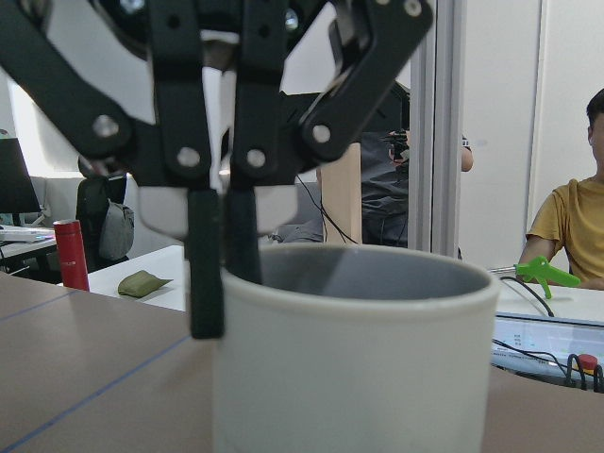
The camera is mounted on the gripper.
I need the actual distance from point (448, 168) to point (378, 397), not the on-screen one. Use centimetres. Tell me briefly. Estimated: 49.3 cm.
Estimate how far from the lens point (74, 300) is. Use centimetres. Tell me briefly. Maybe 94.2 cm.
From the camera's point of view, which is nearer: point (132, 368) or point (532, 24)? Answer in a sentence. It's point (132, 368).
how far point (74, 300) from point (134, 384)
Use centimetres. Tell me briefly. Roughly 42.3 cm in a straight line.
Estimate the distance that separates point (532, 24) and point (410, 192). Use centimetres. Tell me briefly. Close to 202.9 cm.
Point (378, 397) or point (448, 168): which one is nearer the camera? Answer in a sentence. Point (378, 397) sits closer.
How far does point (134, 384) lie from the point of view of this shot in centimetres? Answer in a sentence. Its depth is about 61.2 cm.
